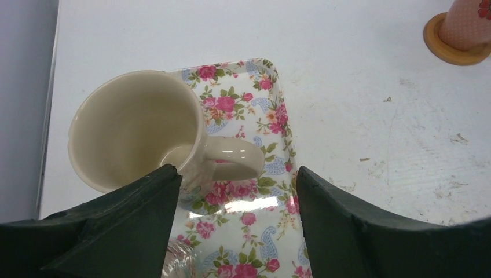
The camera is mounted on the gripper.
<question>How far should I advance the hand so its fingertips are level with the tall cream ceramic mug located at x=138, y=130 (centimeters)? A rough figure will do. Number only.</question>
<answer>7</answer>
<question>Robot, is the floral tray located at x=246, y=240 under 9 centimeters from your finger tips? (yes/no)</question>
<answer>no</answer>
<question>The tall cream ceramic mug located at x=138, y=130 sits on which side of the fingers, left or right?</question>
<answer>left</answer>
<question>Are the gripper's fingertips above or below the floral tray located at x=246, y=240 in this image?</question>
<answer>above</answer>
